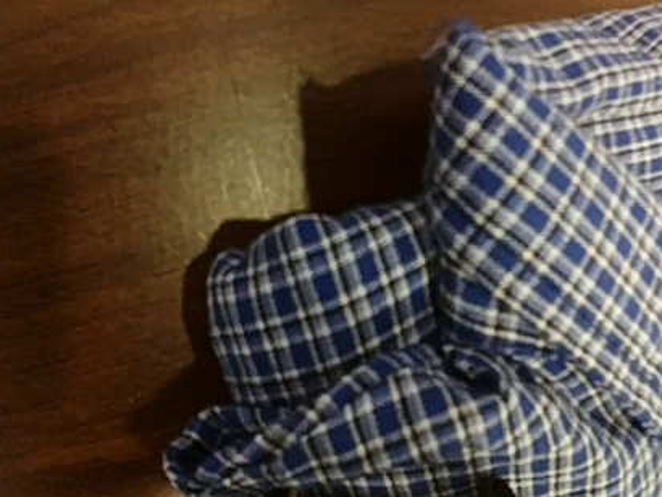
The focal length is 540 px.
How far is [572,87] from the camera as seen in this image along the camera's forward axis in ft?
0.306

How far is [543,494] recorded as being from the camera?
8.5 cm

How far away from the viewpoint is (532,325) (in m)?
0.086

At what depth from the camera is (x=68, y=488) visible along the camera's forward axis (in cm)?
9.9

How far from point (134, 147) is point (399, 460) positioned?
75 millimetres

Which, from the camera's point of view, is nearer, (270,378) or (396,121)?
(270,378)

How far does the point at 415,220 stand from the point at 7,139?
79 millimetres

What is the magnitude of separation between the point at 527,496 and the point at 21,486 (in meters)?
0.100

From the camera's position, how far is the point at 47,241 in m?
0.096

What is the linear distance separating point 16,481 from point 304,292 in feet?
0.247

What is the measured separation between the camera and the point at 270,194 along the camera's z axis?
0.112m

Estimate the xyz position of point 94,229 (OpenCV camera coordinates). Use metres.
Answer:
(-0.046, -0.003, 0.100)

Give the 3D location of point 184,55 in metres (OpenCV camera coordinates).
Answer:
(-0.030, -0.039, 0.103)

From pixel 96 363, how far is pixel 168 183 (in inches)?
1.54

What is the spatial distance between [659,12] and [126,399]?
16.9cm

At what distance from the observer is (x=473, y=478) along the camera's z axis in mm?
81

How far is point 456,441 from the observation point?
7.9 cm

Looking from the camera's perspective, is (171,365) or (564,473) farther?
(171,365)

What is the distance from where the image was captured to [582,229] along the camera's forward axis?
0.281ft

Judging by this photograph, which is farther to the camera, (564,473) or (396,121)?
(396,121)

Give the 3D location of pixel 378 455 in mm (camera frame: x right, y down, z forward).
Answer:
(7, 32, 80)
